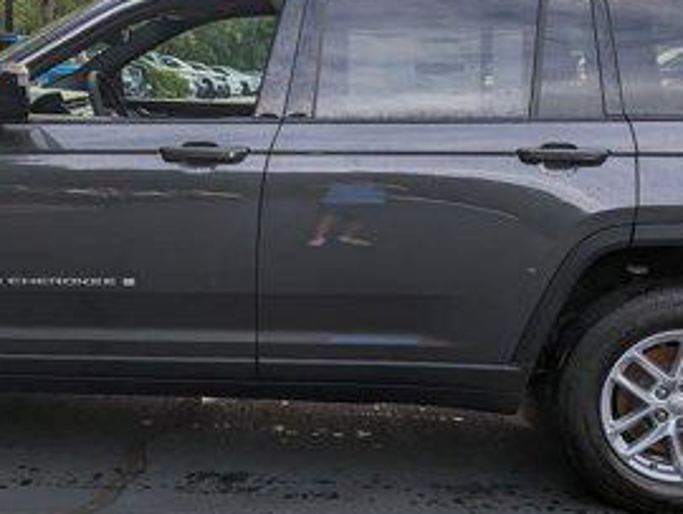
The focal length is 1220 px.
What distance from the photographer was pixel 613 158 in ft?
13.7

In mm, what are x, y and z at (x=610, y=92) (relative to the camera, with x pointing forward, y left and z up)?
(4230, -925, 566)

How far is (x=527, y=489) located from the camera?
179 inches

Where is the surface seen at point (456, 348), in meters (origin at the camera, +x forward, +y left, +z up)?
(4.26, -0.40, -0.32)

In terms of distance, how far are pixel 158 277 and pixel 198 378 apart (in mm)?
402

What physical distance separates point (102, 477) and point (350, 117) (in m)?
1.62

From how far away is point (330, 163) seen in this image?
13.7 ft

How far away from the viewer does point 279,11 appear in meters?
4.35

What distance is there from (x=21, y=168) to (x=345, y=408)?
197 centimetres

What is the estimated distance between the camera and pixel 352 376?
170 inches

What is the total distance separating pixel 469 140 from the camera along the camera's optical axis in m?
4.18

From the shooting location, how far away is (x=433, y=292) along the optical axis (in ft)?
13.8

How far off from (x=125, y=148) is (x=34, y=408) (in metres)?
1.62

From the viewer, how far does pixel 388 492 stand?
14.7 ft

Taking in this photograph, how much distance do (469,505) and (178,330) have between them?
121 centimetres

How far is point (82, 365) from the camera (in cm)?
435

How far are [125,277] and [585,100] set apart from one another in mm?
1712

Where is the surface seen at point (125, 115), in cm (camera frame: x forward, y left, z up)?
(474, 85, 55)
